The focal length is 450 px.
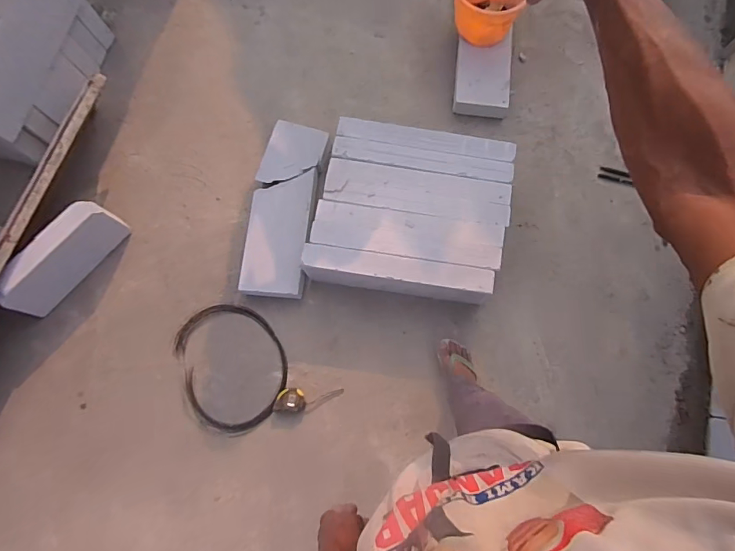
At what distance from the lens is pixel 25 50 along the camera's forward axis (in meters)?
1.453

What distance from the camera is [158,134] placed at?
5.555 ft

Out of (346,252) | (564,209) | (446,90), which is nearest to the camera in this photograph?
(346,252)

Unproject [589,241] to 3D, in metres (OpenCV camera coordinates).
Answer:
(0.765, -0.116, 1.479)

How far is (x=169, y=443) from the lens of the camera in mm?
1456

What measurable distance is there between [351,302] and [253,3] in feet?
4.123

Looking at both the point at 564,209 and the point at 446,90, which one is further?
the point at 446,90

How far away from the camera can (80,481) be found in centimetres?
143.3

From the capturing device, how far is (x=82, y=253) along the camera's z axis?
150.0cm

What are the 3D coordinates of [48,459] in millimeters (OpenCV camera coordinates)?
(-972, 563, 1447)

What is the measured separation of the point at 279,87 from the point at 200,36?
0.431m

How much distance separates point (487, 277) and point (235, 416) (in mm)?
906

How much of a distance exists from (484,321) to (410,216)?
434 mm

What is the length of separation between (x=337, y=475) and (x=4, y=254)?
1163mm

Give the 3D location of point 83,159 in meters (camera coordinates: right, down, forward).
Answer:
(-0.998, -0.410, 1.660)

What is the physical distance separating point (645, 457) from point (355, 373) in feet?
4.011

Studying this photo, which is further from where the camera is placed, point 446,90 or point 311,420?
point 446,90

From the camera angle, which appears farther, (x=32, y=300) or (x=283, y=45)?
(x=283, y=45)

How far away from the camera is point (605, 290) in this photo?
56.26 inches

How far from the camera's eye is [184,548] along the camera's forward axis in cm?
137.5

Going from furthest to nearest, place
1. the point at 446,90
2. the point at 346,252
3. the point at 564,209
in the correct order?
1. the point at 446,90
2. the point at 564,209
3. the point at 346,252

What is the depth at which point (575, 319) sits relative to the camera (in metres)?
1.441

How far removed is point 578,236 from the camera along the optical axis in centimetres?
149.5
